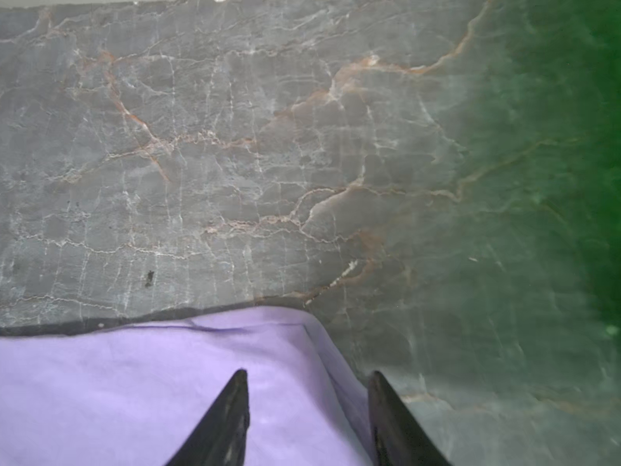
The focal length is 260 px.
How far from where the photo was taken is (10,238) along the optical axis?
168 millimetres

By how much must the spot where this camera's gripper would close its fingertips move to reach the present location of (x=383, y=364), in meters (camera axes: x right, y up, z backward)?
(0.035, -0.007, -0.028)

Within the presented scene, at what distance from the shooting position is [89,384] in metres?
0.14

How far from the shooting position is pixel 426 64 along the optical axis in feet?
0.46

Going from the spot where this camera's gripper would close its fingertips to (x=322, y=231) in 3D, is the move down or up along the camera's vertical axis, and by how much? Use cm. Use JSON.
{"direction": "up", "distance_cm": 5.1}

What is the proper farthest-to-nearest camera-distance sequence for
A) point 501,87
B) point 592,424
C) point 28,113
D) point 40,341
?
point 28,113, point 40,341, point 501,87, point 592,424

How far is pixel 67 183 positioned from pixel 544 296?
0.887 ft

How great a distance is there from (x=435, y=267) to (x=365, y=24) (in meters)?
0.13

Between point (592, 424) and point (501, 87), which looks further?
point (501, 87)

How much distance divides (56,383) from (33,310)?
0.04m

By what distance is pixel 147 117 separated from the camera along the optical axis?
164 millimetres

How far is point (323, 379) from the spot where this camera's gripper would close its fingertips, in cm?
3.5

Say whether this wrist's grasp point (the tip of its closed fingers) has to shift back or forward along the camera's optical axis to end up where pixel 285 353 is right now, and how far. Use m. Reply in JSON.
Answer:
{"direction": "forward", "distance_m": 0.034}

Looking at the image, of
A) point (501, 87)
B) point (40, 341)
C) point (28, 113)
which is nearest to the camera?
point (501, 87)

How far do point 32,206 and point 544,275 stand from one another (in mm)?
292

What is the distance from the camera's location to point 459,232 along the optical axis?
12.5cm

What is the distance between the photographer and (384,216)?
0.432 ft

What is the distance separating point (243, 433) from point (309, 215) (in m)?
0.09

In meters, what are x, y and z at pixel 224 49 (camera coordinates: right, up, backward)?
(-0.053, 0.106, -0.162)

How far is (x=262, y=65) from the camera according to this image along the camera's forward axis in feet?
0.51

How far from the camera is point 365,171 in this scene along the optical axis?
13.7 centimetres

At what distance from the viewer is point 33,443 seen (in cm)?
14.4

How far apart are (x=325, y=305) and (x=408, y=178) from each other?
0.07m

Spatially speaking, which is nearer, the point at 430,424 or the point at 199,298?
the point at 430,424

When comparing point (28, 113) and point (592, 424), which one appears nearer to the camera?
point (592, 424)

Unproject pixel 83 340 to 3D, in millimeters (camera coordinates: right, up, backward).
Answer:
(-130, -58, -149)

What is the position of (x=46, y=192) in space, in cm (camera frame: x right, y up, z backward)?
(-17.1, 2.4, -16.9)
